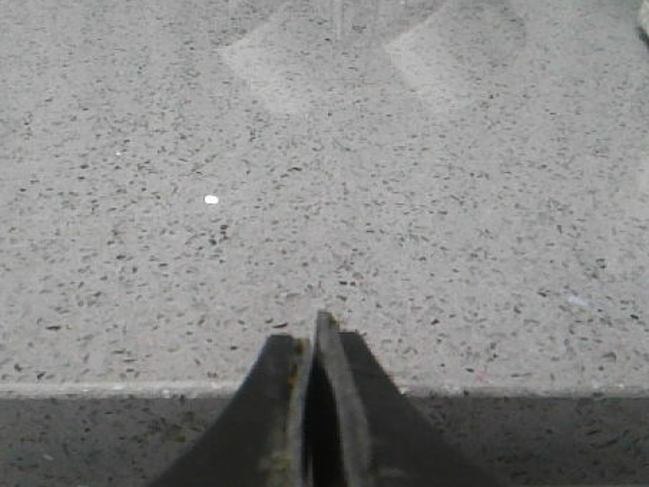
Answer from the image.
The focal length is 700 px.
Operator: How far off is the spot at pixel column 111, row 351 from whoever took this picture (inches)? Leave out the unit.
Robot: 6.8
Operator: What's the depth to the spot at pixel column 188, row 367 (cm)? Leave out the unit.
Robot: 17.0
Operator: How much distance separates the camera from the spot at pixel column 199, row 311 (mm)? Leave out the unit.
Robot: 186
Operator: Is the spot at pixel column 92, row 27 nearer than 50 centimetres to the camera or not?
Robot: Yes
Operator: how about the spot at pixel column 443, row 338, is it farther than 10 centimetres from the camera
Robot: Yes
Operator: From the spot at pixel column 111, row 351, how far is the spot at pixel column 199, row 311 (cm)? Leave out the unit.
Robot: 2.5
